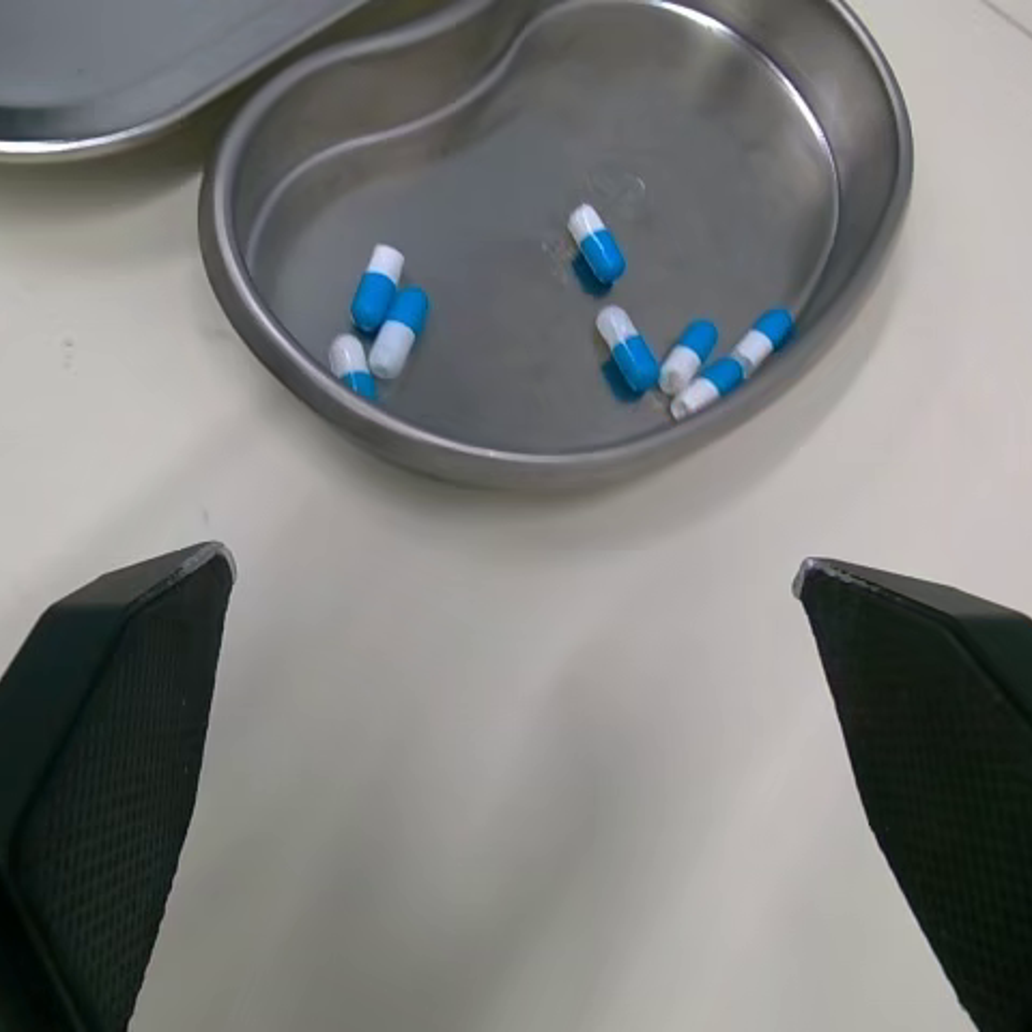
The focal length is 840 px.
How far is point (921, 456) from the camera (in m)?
0.192
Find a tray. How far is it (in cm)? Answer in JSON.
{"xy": [736, 130], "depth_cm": 22.1}
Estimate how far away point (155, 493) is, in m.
0.157
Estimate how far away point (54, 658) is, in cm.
6.7
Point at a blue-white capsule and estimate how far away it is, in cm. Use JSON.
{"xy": [600, 252], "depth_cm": 19.1}
